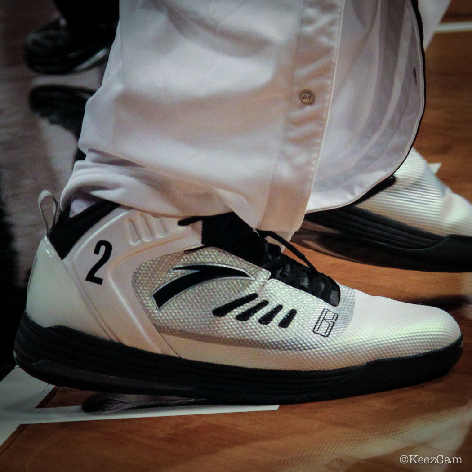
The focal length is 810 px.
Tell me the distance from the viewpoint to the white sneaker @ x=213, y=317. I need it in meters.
roughly 0.591 m
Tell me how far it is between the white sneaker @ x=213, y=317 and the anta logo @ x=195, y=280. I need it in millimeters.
roughly 30 mm
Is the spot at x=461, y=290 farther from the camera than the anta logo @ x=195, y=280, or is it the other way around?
the spot at x=461, y=290
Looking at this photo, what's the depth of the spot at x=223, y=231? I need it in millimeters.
roughly 597 mm
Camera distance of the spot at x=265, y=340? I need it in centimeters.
roughly 59.3 cm
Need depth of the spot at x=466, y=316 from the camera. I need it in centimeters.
roughly 67.3 cm
